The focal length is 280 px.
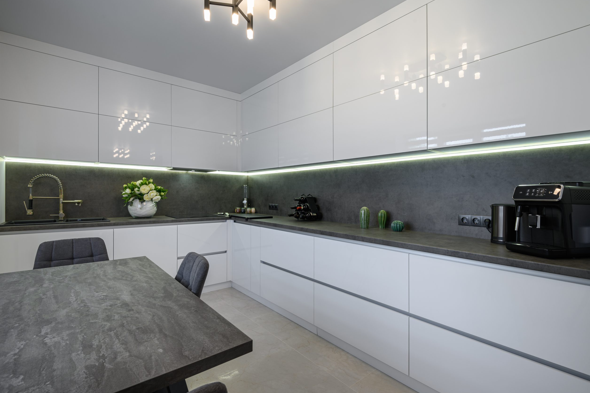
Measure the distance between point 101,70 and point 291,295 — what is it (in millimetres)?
3102

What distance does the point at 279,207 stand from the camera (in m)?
3.86

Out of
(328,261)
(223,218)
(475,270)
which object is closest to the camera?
(475,270)

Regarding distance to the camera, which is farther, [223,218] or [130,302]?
[223,218]

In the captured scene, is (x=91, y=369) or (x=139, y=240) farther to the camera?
(x=139, y=240)

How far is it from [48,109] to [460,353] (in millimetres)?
3946

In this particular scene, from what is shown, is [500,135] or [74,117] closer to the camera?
[500,135]

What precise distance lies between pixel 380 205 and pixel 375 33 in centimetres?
146

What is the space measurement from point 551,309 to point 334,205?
205 cm

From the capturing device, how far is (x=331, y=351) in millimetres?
2217

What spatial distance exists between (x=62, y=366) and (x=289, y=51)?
2.95 metres

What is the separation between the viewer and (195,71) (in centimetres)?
340

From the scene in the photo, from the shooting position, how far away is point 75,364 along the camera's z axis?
70 cm

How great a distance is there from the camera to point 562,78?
1437 millimetres

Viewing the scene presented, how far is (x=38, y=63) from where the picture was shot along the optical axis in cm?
278

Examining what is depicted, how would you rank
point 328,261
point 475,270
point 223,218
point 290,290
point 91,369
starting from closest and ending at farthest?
point 91,369
point 475,270
point 328,261
point 290,290
point 223,218

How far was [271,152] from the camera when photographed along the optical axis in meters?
3.51

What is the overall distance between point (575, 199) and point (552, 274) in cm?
37

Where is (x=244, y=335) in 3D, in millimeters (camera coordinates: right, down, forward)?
(-150, 415, 847)

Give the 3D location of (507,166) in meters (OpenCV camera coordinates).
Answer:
(1.41, -0.20, 1.88)

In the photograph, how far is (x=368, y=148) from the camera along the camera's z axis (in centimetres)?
238

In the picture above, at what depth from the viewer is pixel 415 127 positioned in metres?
2.05

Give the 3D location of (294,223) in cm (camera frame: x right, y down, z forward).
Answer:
(-1, 27, 286)
